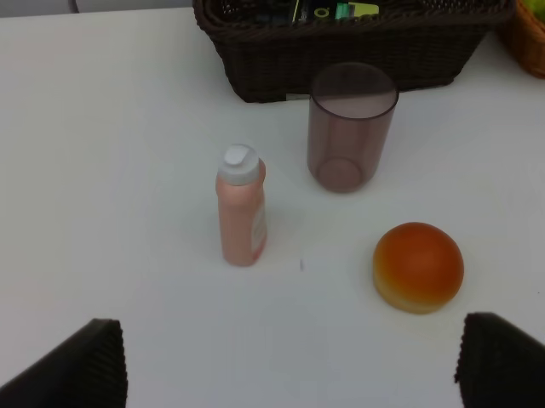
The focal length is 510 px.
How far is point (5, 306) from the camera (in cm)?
39.2
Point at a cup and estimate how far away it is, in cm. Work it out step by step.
Pixel: (354, 97)
Edges: (325, 188), (363, 64)
Span in pixels = √((363 - 325)² + (188 - 64)²) = 130 px
True span ≈ 11.2 cm
Distance from the camera = focal length · true span / span in pixels = 510 · 11.2 / 130 = 43.9 cm
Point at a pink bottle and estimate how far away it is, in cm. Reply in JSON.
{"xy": [241, 173], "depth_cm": 33.2}
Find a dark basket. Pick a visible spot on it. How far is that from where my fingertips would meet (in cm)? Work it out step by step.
Where the fingertips would meet: pixel (291, 333), depth ≈ 12.4 cm
Dark basket: pixel (421, 42), depth ≈ 48.3 cm
Ahead = object depth - fingertip depth = 48.3 - 12.4 = 35.9 cm
Right of the fingertips ≈ 13.1 cm
Down from the fingertips ≈ -18.4 cm
Distance = √(ahead² + right² + down²) = √(35.9² + 13.1² + (-18.4)²) = 42.4 cm
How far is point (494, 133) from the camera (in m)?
0.516
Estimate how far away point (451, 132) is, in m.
0.516
